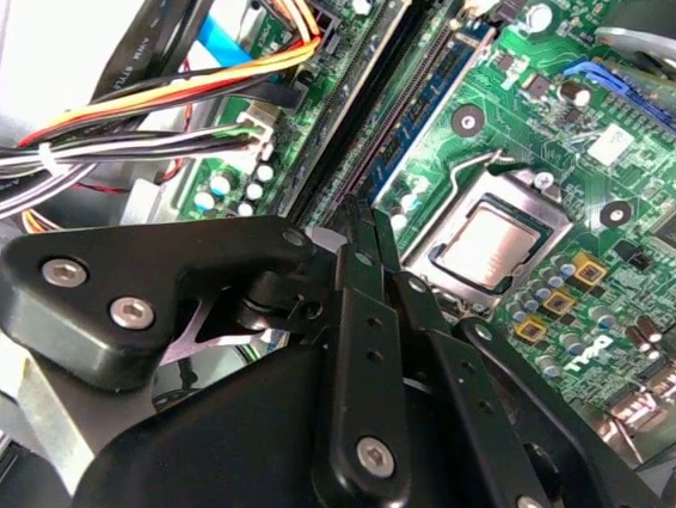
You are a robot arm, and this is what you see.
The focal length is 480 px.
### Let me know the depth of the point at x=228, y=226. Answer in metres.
~0.109 metres

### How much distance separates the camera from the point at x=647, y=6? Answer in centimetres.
~11.7 centimetres

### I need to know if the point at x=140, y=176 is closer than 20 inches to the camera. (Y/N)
Y

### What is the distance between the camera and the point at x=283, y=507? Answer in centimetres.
~6.1 centimetres

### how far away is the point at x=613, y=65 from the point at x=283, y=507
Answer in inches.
~6.0 inches

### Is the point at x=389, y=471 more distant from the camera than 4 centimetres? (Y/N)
Y

